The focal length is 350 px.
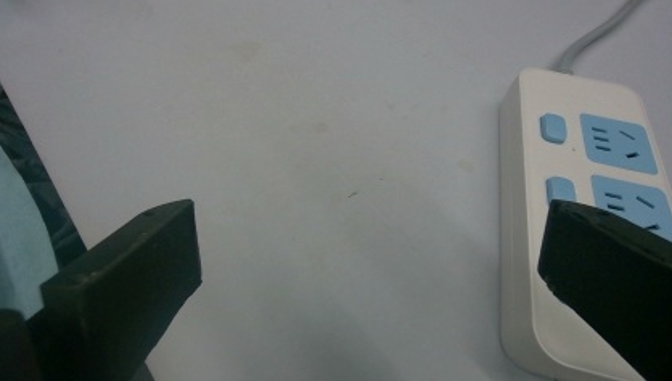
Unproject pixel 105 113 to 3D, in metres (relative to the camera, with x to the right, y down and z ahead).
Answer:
(-0.141, -0.047, 0.212)

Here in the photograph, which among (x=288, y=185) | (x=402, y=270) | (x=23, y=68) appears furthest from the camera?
(x=23, y=68)

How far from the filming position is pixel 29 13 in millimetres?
259

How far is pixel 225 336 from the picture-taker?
0.151m

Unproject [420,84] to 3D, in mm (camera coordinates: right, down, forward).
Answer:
(58, -73, 239)

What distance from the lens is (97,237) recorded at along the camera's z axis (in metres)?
0.171

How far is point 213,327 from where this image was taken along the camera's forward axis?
0.152m

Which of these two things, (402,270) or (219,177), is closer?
(402,270)

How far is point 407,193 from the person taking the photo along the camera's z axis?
0.634ft

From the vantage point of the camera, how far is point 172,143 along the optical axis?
0.666 feet

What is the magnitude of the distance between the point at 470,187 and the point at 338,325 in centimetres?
10.6

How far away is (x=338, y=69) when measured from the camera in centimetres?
24.3

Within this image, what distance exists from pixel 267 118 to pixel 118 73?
0.109 m

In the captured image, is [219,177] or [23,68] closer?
[219,177]

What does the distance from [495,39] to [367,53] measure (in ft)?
0.347

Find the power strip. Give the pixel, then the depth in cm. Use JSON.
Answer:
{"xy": [579, 166], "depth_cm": 17.1}

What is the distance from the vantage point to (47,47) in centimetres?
24.0

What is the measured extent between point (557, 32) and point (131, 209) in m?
0.332
